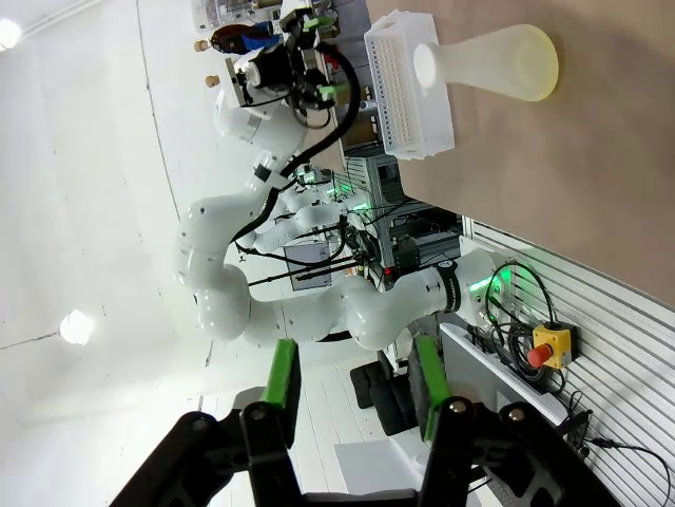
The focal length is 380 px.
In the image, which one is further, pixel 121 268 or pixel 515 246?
pixel 121 268

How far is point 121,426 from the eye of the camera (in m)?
3.120

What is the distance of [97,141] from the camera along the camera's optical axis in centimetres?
373.9

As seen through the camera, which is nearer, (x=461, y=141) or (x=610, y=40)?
(x=610, y=40)

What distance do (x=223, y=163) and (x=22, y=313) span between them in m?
3.419

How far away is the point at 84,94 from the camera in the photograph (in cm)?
354.1

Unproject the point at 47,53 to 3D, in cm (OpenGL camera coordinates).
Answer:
(-356.9, 251.6, -321.7)

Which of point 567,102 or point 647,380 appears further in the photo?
point 647,380

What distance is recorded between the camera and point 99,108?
11.972ft

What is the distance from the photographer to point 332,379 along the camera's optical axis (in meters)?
3.551

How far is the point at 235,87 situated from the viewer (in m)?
0.495

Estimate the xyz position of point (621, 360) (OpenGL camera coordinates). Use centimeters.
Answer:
(49.2, -17.8, -52.0)

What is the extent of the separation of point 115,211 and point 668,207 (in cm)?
480.4

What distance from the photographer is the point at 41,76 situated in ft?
10.741

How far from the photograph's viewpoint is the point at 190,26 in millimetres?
3722

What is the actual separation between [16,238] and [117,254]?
150.2cm

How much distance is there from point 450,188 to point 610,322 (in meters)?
0.409

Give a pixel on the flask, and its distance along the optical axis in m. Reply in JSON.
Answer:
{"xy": [490, 62], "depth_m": 0.359}
